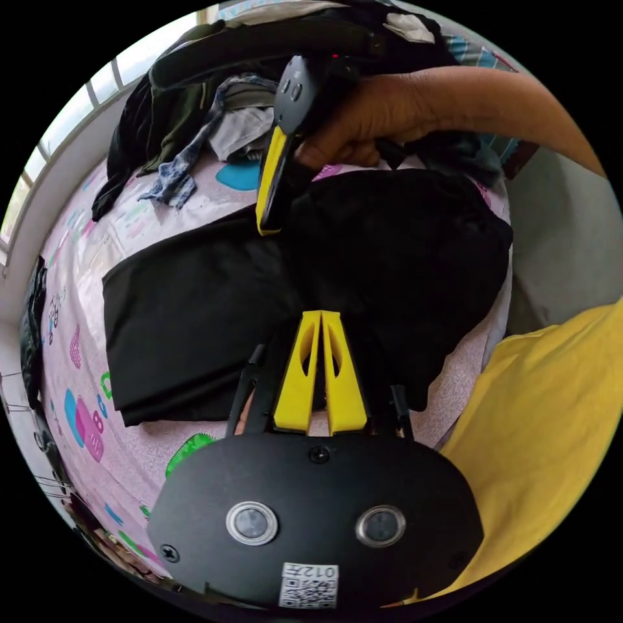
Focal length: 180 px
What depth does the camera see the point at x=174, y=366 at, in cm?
I'd estimate 19.3 cm.
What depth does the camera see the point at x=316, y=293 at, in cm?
I'd estimate 22.4 cm.
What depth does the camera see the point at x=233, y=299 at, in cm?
I'd estimate 22.4 cm.
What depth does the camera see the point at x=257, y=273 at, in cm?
I'd estimate 23.4 cm.
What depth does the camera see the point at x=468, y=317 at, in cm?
I'd estimate 23.2 cm.
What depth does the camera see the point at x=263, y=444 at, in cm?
I'd estimate 4.8 cm.
